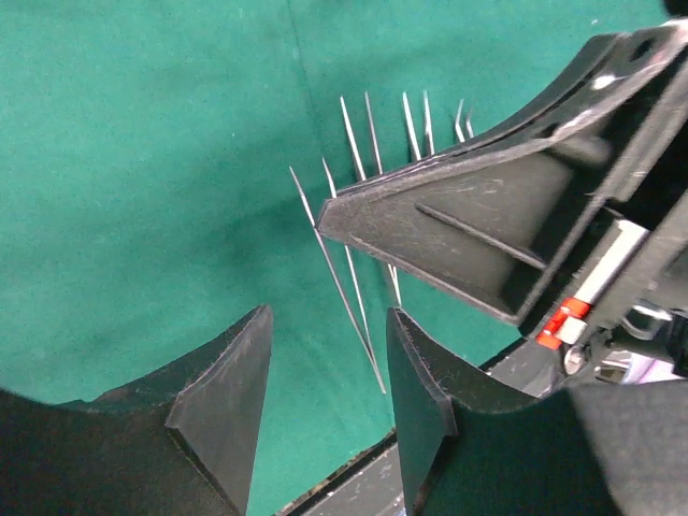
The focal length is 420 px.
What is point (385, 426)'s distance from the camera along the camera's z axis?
297mm

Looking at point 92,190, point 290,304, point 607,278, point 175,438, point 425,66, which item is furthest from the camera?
point 425,66

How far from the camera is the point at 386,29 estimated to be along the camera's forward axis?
244mm

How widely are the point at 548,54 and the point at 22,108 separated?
0.347 metres

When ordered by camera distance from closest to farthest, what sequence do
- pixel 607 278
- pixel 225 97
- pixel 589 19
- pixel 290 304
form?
pixel 607 278
pixel 225 97
pixel 290 304
pixel 589 19

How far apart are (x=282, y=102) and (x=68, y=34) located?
0.305 ft

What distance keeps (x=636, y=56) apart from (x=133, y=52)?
188 mm

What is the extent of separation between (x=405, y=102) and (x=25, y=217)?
8.12 inches

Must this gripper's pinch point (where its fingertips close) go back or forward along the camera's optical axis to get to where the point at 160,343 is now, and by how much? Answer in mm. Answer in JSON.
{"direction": "forward", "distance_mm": 54}

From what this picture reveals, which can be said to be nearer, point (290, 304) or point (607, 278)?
point (607, 278)

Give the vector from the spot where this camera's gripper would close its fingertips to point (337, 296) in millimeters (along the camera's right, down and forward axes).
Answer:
(0, 1, 106)

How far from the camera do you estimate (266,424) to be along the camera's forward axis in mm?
243

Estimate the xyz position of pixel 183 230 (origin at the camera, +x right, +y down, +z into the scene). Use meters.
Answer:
(-0.078, -0.016, 0.200)

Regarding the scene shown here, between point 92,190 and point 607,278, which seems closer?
point 607,278

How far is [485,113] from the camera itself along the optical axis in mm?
300

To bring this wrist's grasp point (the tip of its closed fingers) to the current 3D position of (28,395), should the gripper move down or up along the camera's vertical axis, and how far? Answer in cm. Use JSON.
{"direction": "down", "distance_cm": 3.7}

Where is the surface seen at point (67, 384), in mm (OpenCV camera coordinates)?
(-124, 53, 184)

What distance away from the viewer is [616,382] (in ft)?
1.597

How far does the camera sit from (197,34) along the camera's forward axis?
19.0 centimetres

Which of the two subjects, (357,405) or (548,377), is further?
(548,377)

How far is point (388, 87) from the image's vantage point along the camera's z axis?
251 millimetres

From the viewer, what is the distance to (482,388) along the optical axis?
0.253ft

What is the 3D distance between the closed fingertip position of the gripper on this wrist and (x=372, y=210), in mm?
41

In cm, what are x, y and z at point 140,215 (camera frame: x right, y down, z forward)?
(-9.4, -2.2, 18.9)

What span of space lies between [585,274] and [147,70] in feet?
0.628

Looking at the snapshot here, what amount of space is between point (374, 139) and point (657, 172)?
152 millimetres

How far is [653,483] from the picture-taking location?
0.029 meters
